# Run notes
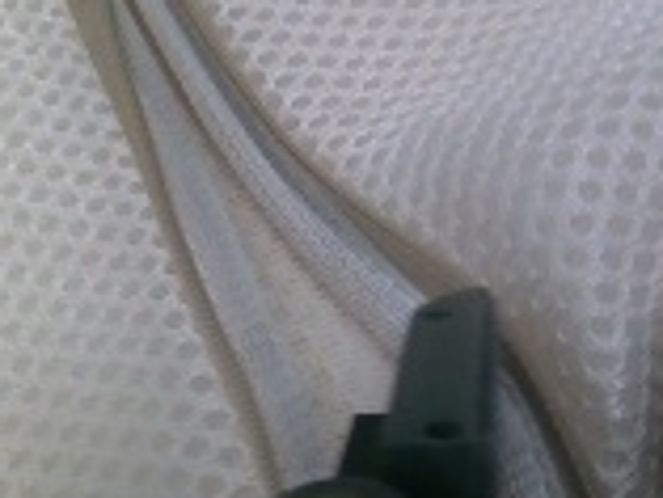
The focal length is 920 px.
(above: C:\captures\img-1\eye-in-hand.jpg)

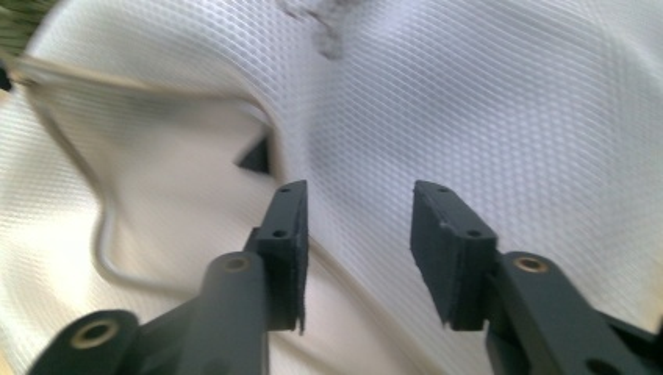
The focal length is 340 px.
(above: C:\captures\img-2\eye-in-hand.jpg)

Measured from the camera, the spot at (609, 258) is 128 millimeters away.
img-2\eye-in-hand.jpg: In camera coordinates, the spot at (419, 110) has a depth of 158 millimeters.
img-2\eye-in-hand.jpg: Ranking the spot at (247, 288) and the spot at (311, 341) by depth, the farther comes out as the spot at (311, 341).
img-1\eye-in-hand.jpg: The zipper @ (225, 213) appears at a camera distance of 124 millimeters.
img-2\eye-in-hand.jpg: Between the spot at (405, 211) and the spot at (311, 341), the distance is 75 millimeters.
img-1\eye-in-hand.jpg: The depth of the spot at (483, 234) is 111 millimeters.
